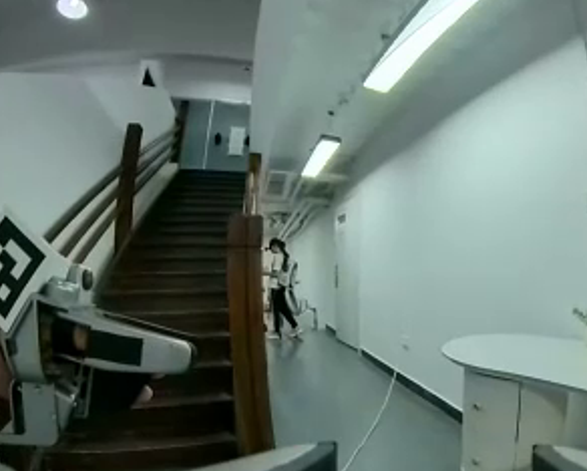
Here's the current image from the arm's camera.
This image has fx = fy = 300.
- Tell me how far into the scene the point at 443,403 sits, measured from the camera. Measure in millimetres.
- roughly 1763 mm
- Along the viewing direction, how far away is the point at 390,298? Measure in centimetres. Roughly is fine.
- roughly 278 cm
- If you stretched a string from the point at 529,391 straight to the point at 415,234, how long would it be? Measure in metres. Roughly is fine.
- roughly 1.87 m
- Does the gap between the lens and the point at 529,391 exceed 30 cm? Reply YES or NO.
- YES
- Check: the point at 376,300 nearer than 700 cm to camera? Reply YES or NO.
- YES
